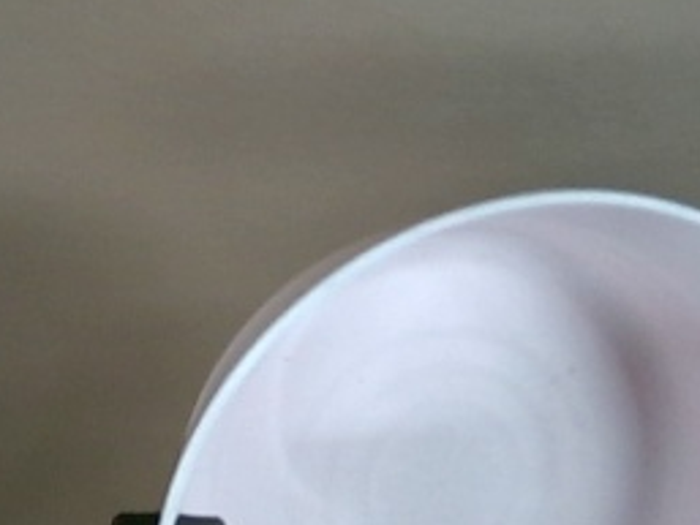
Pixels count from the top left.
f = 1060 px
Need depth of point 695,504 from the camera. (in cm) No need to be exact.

Approximately 19cm.

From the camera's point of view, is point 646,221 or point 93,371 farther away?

Point 93,371 is further away.

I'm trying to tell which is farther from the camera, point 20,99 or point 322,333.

Point 20,99 is farther.

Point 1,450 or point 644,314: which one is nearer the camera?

Point 644,314 is closer to the camera.

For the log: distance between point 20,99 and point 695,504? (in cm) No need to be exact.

That's roughly 22cm.

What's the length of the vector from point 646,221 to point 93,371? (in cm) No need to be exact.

Estimated: 22cm.

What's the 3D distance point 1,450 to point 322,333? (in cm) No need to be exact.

Around 19cm.

